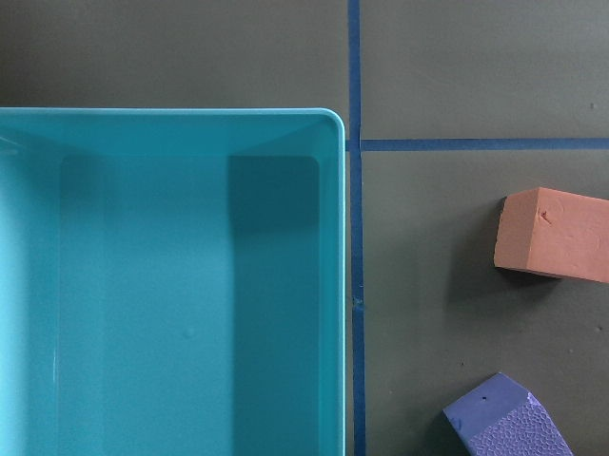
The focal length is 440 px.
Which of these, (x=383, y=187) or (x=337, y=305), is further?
(x=383, y=187)

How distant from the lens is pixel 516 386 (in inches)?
13.43

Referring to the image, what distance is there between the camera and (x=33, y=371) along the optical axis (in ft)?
1.145

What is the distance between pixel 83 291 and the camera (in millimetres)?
366

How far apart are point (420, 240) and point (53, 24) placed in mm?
361

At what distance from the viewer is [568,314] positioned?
37.7 centimetres

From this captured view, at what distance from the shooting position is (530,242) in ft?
1.050

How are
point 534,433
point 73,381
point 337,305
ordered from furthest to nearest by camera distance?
1. point 73,381
2. point 534,433
3. point 337,305

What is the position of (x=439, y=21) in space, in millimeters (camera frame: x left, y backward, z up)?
(-115, -379, 180)

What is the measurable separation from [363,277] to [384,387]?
0.094 m

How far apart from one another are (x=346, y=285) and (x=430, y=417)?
0.132 meters

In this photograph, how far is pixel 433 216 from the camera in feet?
1.235

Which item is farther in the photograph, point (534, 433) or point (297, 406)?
point (297, 406)

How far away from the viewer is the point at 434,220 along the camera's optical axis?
37.6 centimetres

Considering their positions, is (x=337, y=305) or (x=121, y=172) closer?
(x=337, y=305)

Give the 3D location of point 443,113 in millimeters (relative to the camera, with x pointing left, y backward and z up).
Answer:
(-119, -378, 100)

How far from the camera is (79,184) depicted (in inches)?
14.49

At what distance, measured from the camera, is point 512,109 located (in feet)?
1.245

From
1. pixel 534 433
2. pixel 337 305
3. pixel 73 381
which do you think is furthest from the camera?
pixel 73 381

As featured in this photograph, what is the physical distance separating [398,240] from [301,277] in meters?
0.088

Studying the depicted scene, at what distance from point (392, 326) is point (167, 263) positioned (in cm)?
19.5

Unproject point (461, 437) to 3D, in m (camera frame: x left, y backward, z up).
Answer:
(-0.121, -0.342, -0.160)

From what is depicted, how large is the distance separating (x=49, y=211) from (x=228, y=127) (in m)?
0.176
